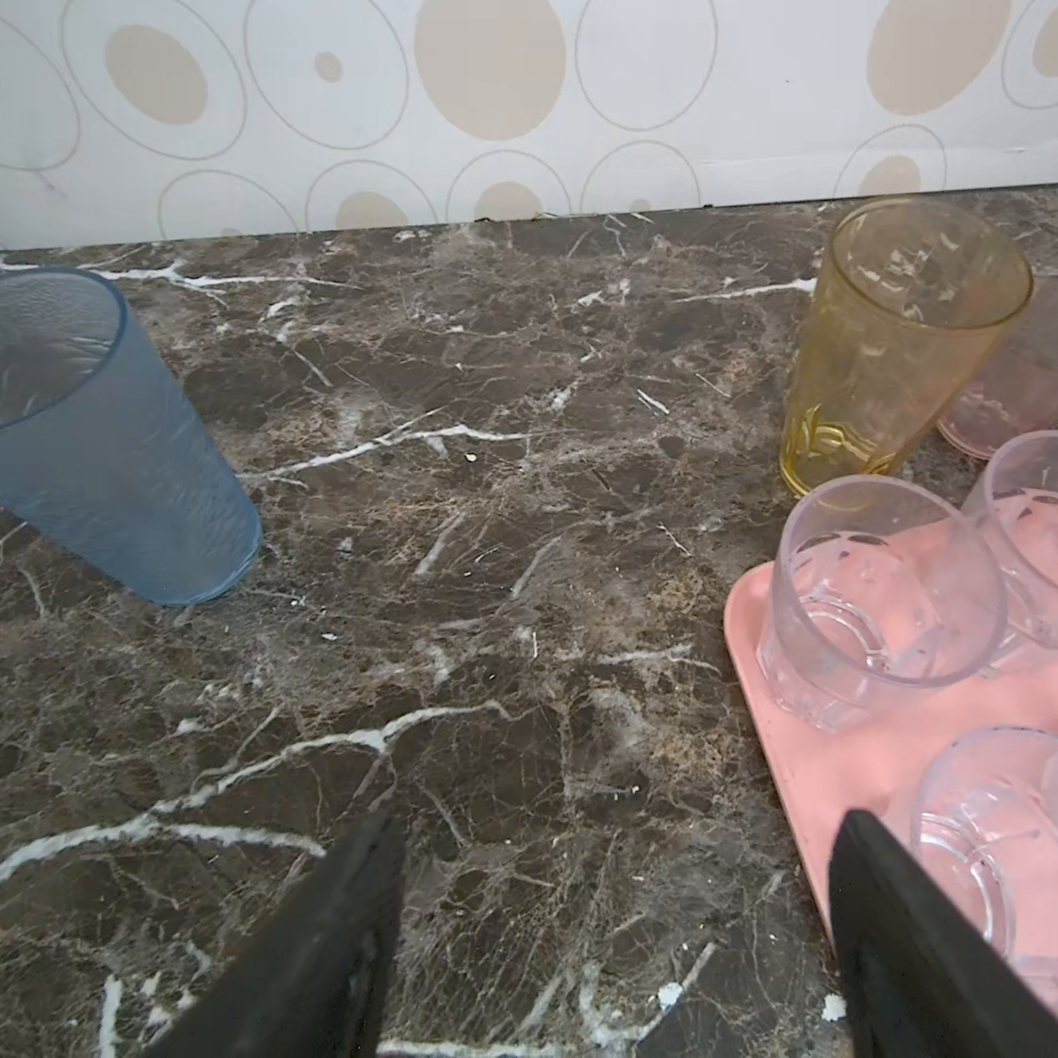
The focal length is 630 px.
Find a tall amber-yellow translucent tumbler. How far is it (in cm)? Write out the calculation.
Position in the image: (923, 290)
Edges: (814, 299), (950, 401)
Size in pixels = √((950 − 814)² + (401 − 299)²) = 170 px
Real size ≈ 7.3 cm
Depth = focal length × real size ÷ size in pixels = 630 × 7.3 ÷ 170 = 27.1 cm
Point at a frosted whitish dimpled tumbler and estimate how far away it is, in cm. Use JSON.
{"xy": [886, 624], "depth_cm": 31.0}
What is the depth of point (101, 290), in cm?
24.9
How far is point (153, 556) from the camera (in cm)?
28.6
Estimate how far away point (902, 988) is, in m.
0.074
